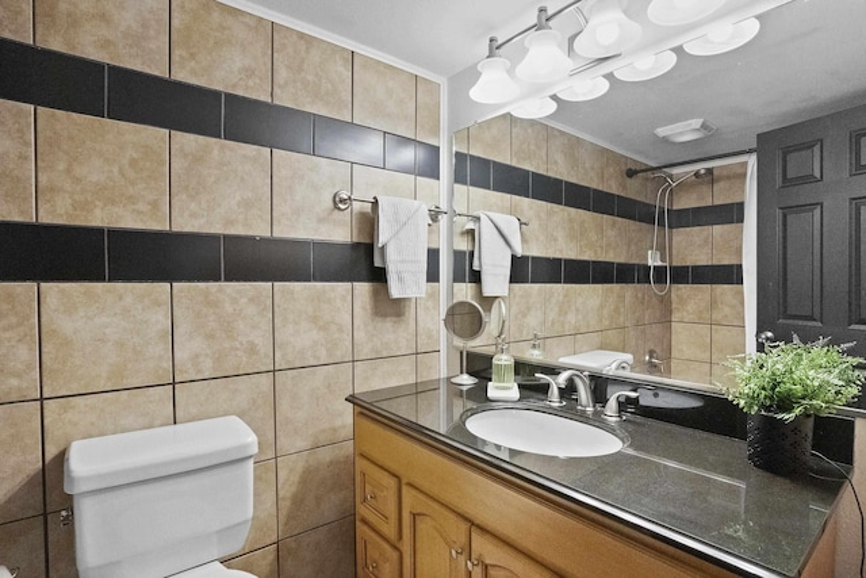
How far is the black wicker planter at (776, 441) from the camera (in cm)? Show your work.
Opposite edges: (746, 444), (812, 444)
Actual size ≈ 13.3 cm
Size in the image = 812 − 746 = 66 px
Focal length ≈ 450 px
Distance from the camera = focal length × actual size / size in the image = 450 × 13.3 / 66 = 90.7 cm
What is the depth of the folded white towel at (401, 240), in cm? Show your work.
Opposite edges: (403, 198), (399, 299)
Actual size ≈ 37.5 cm
Size in the image = √((403 − 399)² + (299 − 198)²) = 101 px
Distance from the camera = focal length × actual size / size in the image = 450 × 37.5 / 101 = 167.1 cm
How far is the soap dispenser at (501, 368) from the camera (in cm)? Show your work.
Opposite edges: (503, 342), (503, 401)
Actual size ≈ 20.8 cm
Size in the image = 401 − 342 = 59 px
Distance from the camera = focal length × actual size / size in the image = 450 × 20.8 / 59 = 158.6 cm
